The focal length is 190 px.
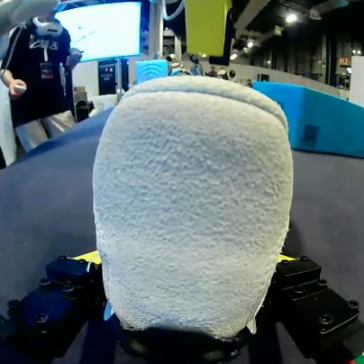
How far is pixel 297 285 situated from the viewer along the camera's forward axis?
0.06m

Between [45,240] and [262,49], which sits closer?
[45,240]

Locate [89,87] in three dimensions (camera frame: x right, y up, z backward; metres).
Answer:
(-2.061, 2.081, -3.485)

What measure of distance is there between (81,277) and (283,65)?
7.69 m

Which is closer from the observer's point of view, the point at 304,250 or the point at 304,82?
the point at 304,250

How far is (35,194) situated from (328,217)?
38.1 centimetres

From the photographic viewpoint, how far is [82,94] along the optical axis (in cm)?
285.0

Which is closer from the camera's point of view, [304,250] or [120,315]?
[120,315]

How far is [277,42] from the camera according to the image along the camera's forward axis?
498.0 centimetres

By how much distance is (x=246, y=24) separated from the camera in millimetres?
4878

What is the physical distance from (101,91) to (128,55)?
115.54 inches

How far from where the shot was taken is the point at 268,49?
17.089 feet

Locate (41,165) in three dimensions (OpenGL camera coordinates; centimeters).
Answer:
(-27.3, 3.1, -29.3)

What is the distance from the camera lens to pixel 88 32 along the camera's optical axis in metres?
1.25

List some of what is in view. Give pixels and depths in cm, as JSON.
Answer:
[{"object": "shoe", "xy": [192, 202], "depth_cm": 4.8}]

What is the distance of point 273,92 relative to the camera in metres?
0.44

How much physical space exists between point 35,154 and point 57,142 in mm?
87

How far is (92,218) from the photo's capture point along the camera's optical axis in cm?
17.8
